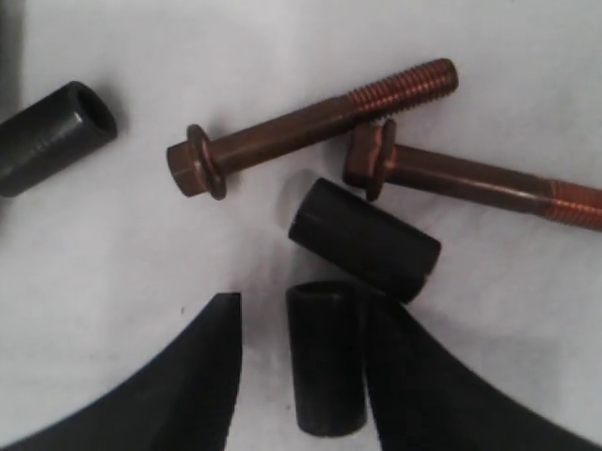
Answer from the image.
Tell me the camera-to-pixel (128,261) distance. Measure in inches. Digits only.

5

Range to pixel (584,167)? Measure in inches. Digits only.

5

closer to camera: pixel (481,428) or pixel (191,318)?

pixel (481,428)

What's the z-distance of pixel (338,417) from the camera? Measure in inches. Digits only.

4

